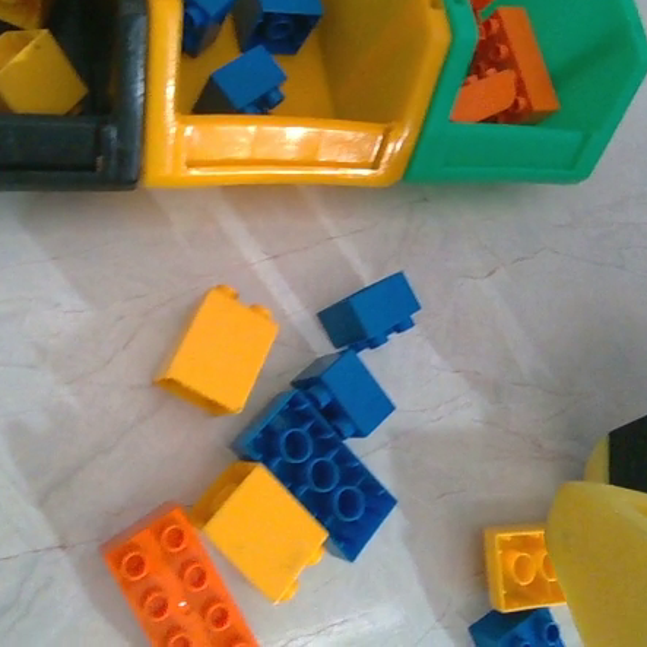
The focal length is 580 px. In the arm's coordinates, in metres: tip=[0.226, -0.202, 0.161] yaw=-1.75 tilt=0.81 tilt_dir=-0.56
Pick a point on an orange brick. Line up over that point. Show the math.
Orange brick: pixel (161, 565)
Spot straight below the gripper: (120, 488)
Error right in the picture ≈ 0.013 m
Error up in the picture ≈ -0.026 m
Picture right, in the arm's axes = (cos(yaw), sin(yaw)) = (cos(-1.75), sin(-1.75)) = (-0.178, -0.984)
Picture up, in the arm's axes = (-sin(yaw), cos(yaw)) = (0.984, -0.178)
Move = error right × picture right + error up × picture up = 0.013 × (-0.178, -0.984) + (-0.026) × (0.984, -0.178) = (-0.028, -0.008) m
Target = tip + move = (0.226, -0.202) + (-0.028, -0.008) = (0.198, -0.210) m
Distance to move = √((-0.028)² + (-0.008)²) = 0.029 m
Lined up already (within 0.02 m)? 0.029 ≥ 0.02, so no
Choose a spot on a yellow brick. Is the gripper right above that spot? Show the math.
Yellow brick: pixel (254, 522)
Spot straight below the gripper: (120, 488)
Error right in the picture ≈ 0.043 m
Error up in the picture ≈ -0.011 m
Picture right, in the arm's axes = (cos(yaw), sin(yaw)) = (cos(-1.75), sin(-1.75)) = (-0.178, -0.984)
Picture up, in the arm's axes = (-sin(yaw), cos(yaw)) = (0.984, -0.178)
Move = error right × picture right + error up × picture up = 0.043 × (-0.178, -0.984) + (-0.011) × (0.984, -0.178) = (-0.018, -0.040) m
Target = tip + move = (0.226, -0.202) + (-0.018, -0.040) = (0.208, -0.242) m
Distance to move = √((-0.018)² + (-0.040)²) = 0.044 m
Lined up (within 0.02 m)? 0.044 ≥ 0.02, so no
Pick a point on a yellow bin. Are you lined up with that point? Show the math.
Yellow bin: pixel (358, 91)
Spot straight below the gripper: (120, 488)
Error right in the picture ≈ 0.097 m
Error up in the picture ≈ 0.182 m
Picture right, in the arm's axes = (cos(yaw), sin(yaw)) = (cos(-1.75), sin(-1.75)) = (-0.178, -0.984)
Picture up, in the arm's axes = (-sin(yaw), cos(yaw)) = (0.984, -0.178)
Move = error right × picture right + error up × picture up = 0.097 × (-0.178, -0.984) + 0.182 × (0.984, -0.178) = (0.162, -0.128) m
Target = tip + move = (0.226, -0.202) + (0.162, -0.128) = (0.388, -0.330) m
Distance to move = √(0.162² + (-0.128)²) = 0.206 m
Lined up (within 0.02 m)? 0.206 ≥ 0.02, so no
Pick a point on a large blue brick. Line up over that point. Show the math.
Large blue brick: pixel (278, 12)
Spot straight below the gripper: (120, 488)
Error right in the picture ≈ 0.051 m
Error up in the picture ≈ 0.206 m
Picture right, in the arm's axes = (cos(yaw), sin(yaw)) = (cos(-1.75), sin(-1.75)) = (-0.178, -0.984)
Picture up, in the arm's axes = (-sin(yaw), cos(yaw)) = (0.984, -0.178)
Move = error right × picture right + error up × picture up = 0.051 × (-0.178, -0.984) + 0.206 × (0.984, -0.178) = (0.194, -0.087) m
Target = tip + move = (0.226, -0.202) + (0.194, -0.087) = (0.420, -0.289) m
Distance to move = √(0.194² + (-0.087)²) = 0.213 m
Lined up already (within 0.02 m)? 0.213 ≥ 0.02, so no
